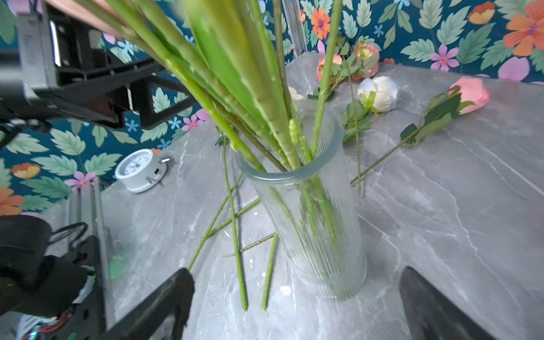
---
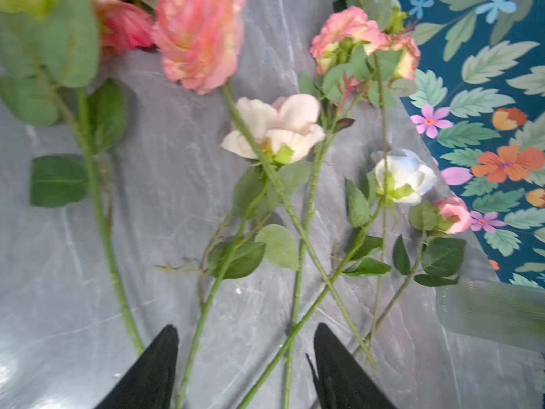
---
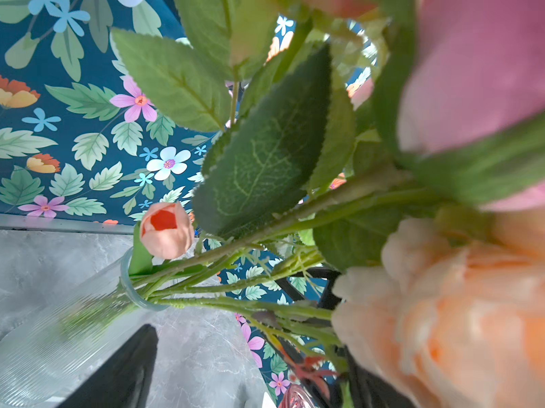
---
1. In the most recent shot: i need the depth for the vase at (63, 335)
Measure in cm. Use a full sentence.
The distance from the camera to the vase at (63, 335) comes out to 21.1 centimetres.
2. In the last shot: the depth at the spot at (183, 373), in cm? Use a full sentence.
The spot at (183, 373) has a depth from the camera of 42.8 centimetres.
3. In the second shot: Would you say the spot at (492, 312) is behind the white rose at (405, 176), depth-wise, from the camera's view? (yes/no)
yes
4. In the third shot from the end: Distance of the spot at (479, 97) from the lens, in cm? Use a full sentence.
From where the picture was taken, the spot at (479, 97) is about 29.3 centimetres away.
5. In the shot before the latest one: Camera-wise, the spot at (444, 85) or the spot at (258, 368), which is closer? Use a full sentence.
Of the spot at (444, 85) and the spot at (258, 368), the one in front from the camera's view is the spot at (258, 368).
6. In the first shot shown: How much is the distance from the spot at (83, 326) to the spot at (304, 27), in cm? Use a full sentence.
The 3D distance between the spot at (83, 326) and the spot at (304, 27) comes to 83.2 centimetres.
